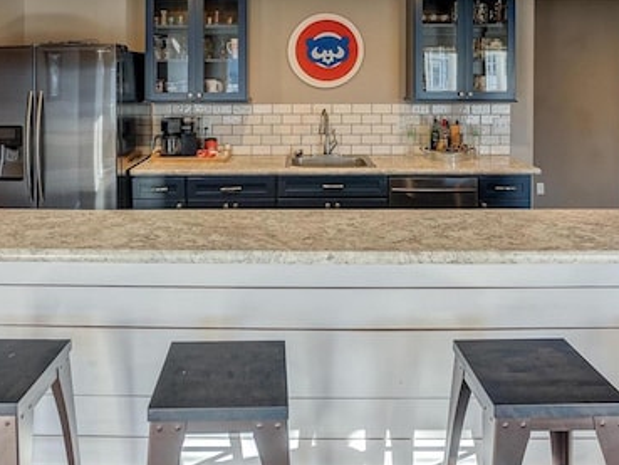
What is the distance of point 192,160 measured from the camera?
4.92 m

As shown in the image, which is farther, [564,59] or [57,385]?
[564,59]

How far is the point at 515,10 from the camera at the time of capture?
15.8 feet

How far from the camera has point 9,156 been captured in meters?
4.40

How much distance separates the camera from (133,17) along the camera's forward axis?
5.16m

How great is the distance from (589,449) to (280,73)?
11.8 feet

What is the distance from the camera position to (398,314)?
2.29 meters

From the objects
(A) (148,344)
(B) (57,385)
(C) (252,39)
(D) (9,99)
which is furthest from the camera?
(C) (252,39)

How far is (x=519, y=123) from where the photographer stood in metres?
5.34

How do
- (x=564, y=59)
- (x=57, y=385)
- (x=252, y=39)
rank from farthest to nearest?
1. (x=564, y=59)
2. (x=252, y=39)
3. (x=57, y=385)

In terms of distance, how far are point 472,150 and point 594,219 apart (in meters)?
2.76

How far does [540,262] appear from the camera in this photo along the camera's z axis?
2.02 m

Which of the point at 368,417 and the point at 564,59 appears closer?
the point at 368,417

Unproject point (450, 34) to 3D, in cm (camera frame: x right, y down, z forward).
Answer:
(95, -134, 487)

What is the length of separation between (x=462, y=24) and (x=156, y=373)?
3.40 meters

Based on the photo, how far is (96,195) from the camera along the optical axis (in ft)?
14.4

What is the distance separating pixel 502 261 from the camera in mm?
1989

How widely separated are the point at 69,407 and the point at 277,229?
78 centimetres

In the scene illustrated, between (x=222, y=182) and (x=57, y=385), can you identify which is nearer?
(x=57, y=385)

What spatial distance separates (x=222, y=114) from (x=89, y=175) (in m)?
1.24

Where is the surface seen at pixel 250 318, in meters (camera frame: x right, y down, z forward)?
(-0.18, 0.26, 2.29)

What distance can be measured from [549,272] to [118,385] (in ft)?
4.55

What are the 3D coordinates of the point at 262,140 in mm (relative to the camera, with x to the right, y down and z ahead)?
(-341, -674, 5303)
